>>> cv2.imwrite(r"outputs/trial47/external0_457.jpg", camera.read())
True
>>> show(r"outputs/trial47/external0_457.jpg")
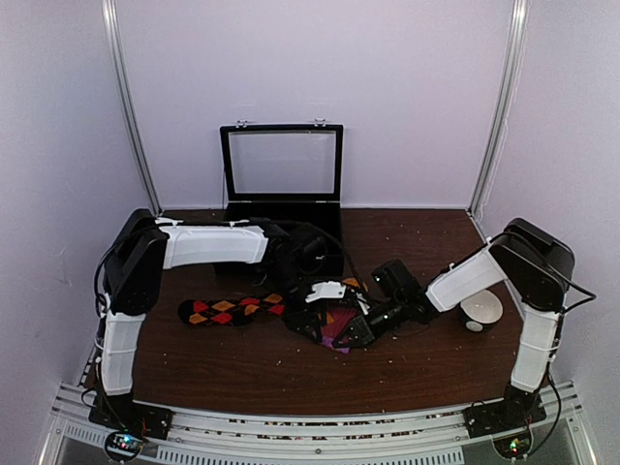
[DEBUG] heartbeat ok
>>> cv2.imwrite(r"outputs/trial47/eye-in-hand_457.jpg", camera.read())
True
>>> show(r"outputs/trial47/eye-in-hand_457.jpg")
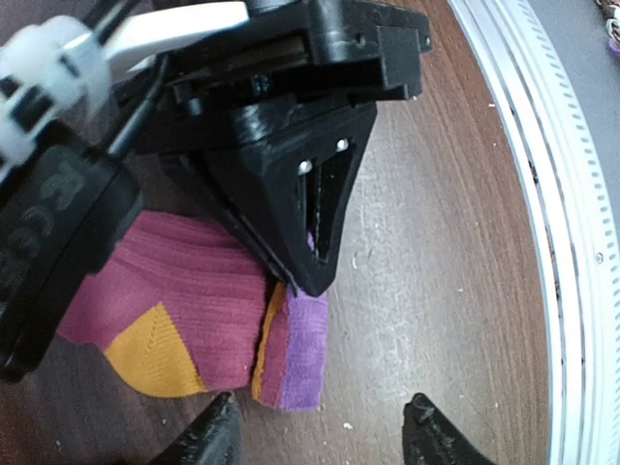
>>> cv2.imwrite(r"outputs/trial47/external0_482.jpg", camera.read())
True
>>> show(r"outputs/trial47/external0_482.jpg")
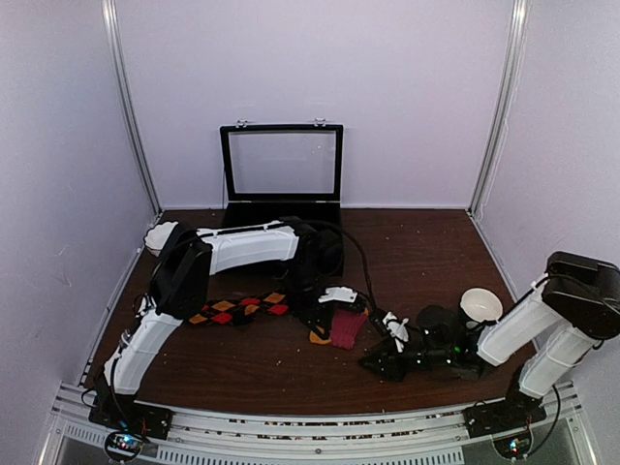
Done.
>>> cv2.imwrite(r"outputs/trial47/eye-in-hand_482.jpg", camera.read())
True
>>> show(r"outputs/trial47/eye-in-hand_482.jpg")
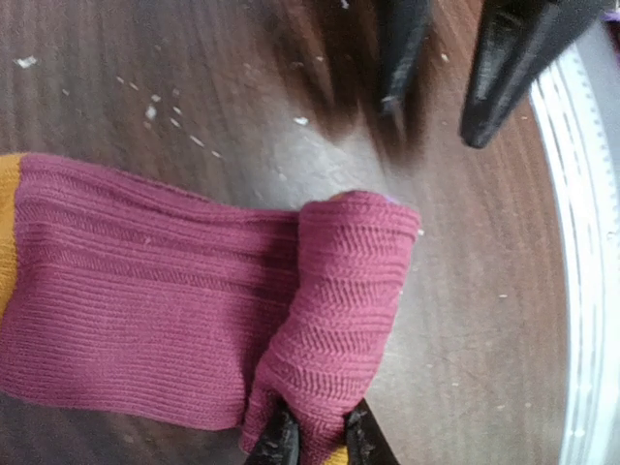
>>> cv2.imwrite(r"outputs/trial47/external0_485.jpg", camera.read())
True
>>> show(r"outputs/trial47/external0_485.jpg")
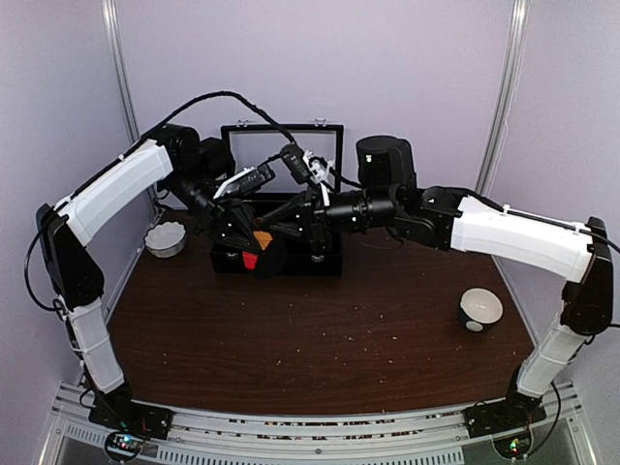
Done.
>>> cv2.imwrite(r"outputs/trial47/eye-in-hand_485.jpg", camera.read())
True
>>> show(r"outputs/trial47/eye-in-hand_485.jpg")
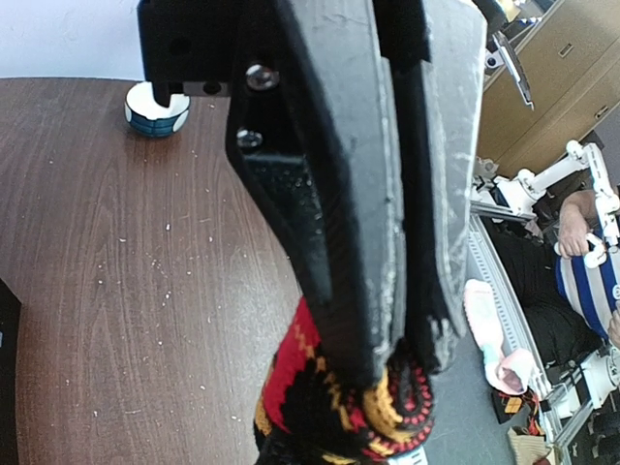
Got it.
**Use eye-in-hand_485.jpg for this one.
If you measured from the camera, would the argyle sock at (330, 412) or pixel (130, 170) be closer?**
It's the argyle sock at (330, 412).

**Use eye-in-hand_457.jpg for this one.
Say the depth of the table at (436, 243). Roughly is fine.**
It's 17 centimeters away.

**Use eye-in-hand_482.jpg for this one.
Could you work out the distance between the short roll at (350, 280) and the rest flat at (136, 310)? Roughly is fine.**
I get 6 centimeters.

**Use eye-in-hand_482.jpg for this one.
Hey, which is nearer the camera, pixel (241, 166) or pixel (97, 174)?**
Should be pixel (97, 174).

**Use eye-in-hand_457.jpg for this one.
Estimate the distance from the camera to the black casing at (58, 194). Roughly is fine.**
The black casing at (58, 194) sits about 4 centimeters away.

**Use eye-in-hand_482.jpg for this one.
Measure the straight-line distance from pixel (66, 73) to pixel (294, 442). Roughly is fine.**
My estimate is 13 centimeters.

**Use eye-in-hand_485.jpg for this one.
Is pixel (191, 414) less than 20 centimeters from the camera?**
No

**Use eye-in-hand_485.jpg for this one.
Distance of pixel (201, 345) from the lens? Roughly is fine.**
36 centimeters, roughly.

